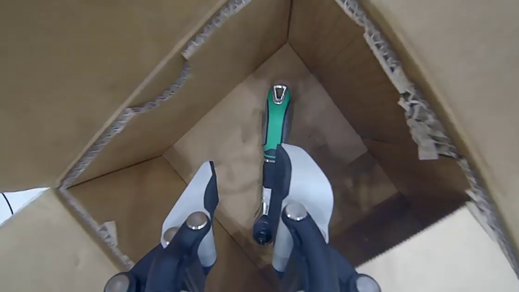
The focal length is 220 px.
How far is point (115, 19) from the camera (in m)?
0.09
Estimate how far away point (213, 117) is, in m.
0.30
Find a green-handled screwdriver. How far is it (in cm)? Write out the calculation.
Pixel: (278, 104)
Endpoints: (265, 244), (281, 84)
Span in the image = √((281 − 265)² + (244 − 84)²) = 161 px
Actual span ≈ 20.2 cm
Depth = focal length × actual span / span in the image = 220 × 20.2 / 161 = 27.6 cm
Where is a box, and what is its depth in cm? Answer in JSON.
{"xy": [126, 48], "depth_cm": 10.7}
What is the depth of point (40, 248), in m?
0.15
